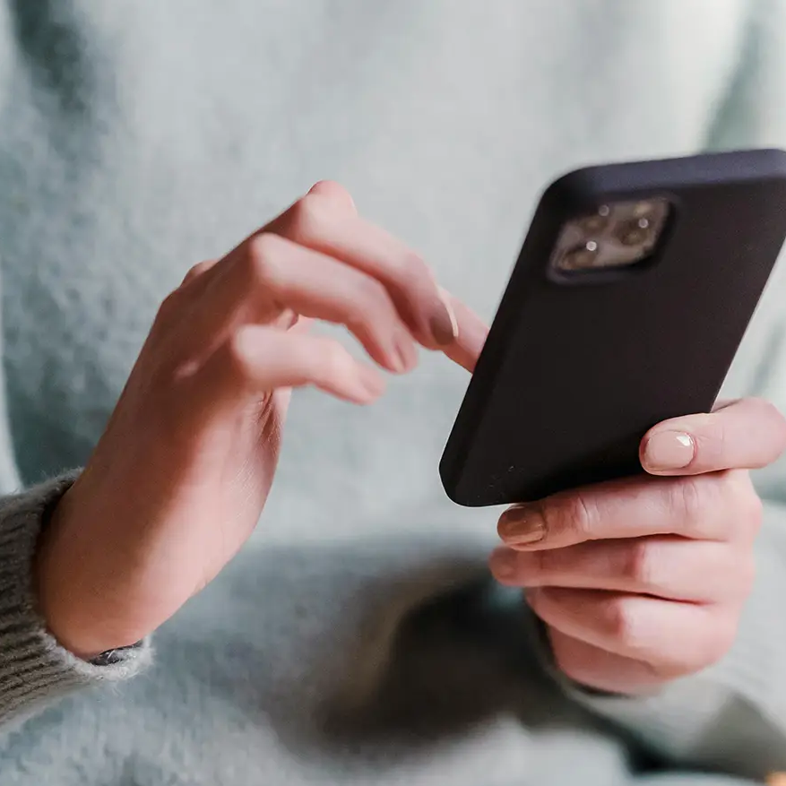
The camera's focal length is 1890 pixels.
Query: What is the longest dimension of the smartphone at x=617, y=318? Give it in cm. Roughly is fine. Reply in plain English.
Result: In real life, the smartphone at x=617, y=318 is about 14 centimetres long.
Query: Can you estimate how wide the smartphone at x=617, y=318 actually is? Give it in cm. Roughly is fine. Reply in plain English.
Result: In reality, the smartphone at x=617, y=318 is 8 centimetres wide.
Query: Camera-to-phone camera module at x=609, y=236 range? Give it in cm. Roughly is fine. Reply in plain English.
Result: The camera is separated from the phone camera module at x=609, y=236 by 55 centimetres.
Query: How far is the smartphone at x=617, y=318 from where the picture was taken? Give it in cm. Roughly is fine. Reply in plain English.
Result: The distance from the camera to the smartphone at x=617, y=318 is 58 centimetres.
